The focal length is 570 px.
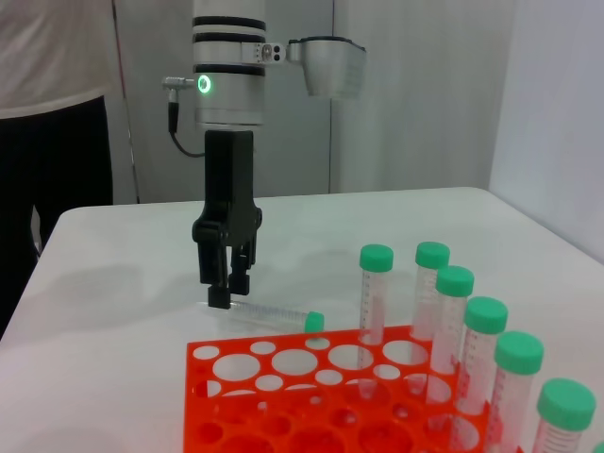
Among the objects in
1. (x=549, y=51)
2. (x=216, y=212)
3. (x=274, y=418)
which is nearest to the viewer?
(x=274, y=418)

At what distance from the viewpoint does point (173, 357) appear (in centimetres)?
46.5

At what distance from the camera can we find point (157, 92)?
1.755m

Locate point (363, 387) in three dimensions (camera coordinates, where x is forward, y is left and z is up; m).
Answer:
(0.379, -0.037, -0.105)

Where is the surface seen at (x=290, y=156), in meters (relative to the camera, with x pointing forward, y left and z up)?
(1.884, 0.060, 0.237)

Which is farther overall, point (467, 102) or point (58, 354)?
point (467, 102)

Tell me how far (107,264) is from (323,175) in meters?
1.359

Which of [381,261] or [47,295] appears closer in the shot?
[381,261]

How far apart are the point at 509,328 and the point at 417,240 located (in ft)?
0.647

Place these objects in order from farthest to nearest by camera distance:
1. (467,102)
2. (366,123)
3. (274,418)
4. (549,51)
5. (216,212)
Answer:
(366,123) > (467,102) > (549,51) > (216,212) > (274,418)

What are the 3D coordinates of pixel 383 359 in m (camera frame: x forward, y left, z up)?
(0.401, -0.053, -0.092)

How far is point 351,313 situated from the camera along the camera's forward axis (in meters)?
0.538

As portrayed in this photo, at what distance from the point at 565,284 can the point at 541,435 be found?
1.278 ft

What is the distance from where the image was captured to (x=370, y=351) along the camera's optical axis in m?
0.408

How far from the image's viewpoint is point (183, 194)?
1.889m

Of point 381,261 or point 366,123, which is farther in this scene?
point 366,123

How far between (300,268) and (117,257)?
19.9 cm

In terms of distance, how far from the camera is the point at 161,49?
170.7 cm

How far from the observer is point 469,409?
13.42 inches

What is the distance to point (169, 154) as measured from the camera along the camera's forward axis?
183.2 cm

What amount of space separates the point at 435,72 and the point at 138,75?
0.937 meters

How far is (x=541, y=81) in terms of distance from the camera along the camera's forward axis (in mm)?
735

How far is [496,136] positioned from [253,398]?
24.25 inches
